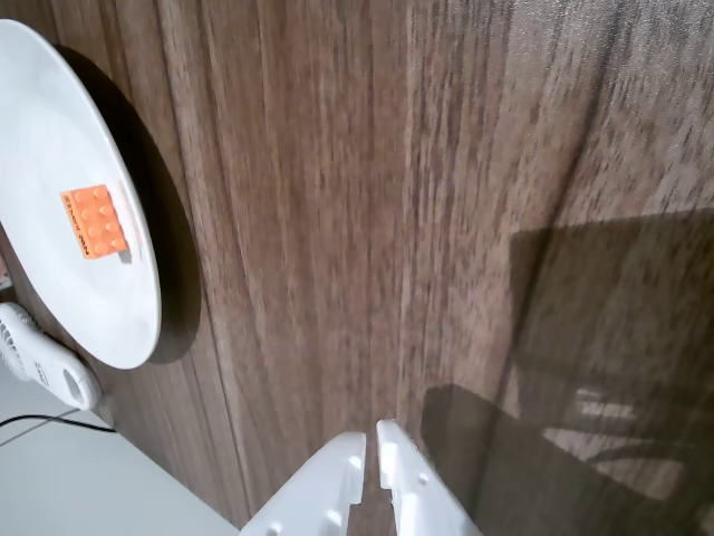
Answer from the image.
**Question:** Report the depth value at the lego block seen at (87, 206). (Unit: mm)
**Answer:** Depth: 192 millimeters.

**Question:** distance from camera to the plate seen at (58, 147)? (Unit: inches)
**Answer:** I'd estimate 8.7 inches.

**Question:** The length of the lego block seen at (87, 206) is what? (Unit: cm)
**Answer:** Estimated 3.3 centimeters.

